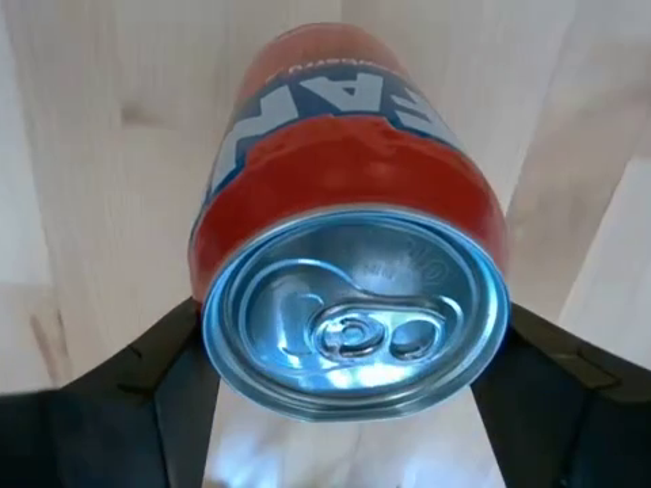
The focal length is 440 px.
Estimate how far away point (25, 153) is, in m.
0.212
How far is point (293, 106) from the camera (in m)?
0.087
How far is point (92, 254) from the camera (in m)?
0.236
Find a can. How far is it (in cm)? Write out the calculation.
Pixel: (347, 239)
Edge pixels: (194, 229), (501, 213)
Size in the image = sqrt((501 - 194)^2 + (229 - 213)^2) = 307 px
Actual size: about 5.4 cm
Depth = focal length * actual size / size in the image = 440 * 5.4 / 307 = 7.7 cm
